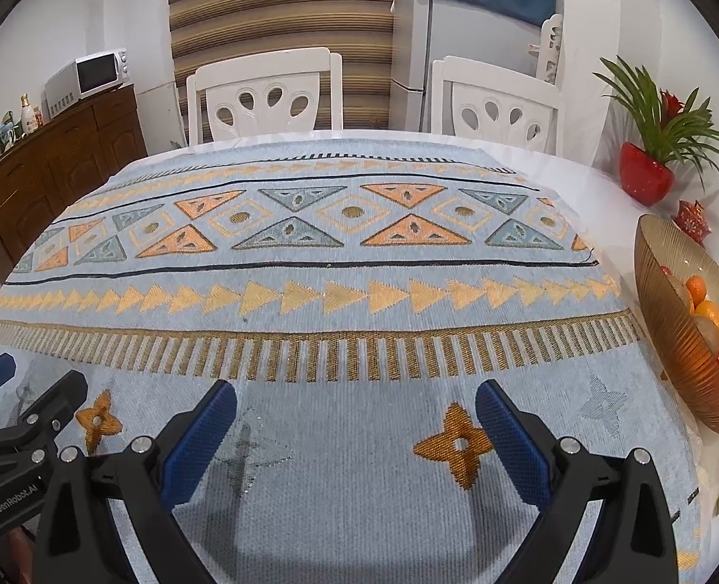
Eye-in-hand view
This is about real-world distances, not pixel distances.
the spot at (410,378) distance from the spot at (189,374): 11.9 cm
distance from camera to the tabletop at (586,191): 38.6 cm
front-most of the spot at (303,94), the spot at (421,326): the spot at (421,326)
the pale blue patterned cloth at (335,319) depth: 17.1 cm
camera-to-spot at (430,252) distance: 21.4 cm
the spot at (410,378) depth estimate: 14.6 cm
lens-to-spot at (189,374) distance: 14.0 cm
